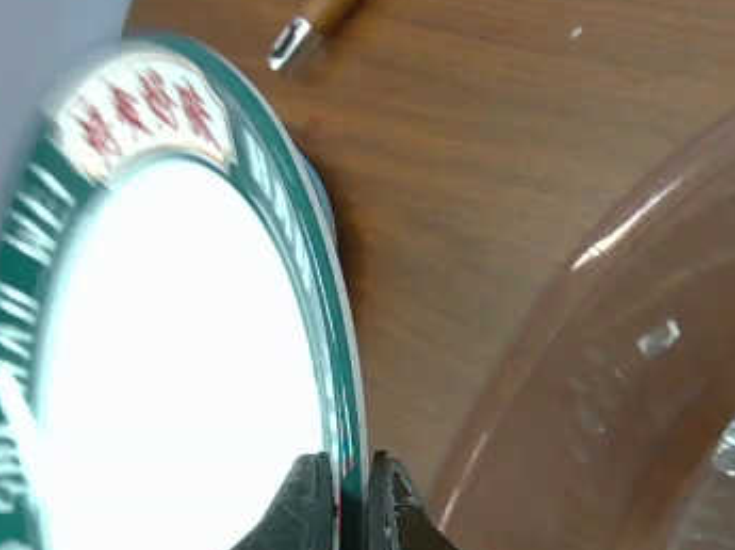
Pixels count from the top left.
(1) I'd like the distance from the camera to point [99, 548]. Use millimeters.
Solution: 246mm
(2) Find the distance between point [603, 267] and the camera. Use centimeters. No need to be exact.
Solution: 25cm
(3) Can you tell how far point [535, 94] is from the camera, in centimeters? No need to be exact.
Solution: 45cm
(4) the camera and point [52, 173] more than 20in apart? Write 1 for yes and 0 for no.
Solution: 0
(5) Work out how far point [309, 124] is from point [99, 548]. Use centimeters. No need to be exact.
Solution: 35cm
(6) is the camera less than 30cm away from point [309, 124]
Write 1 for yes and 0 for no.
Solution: 0
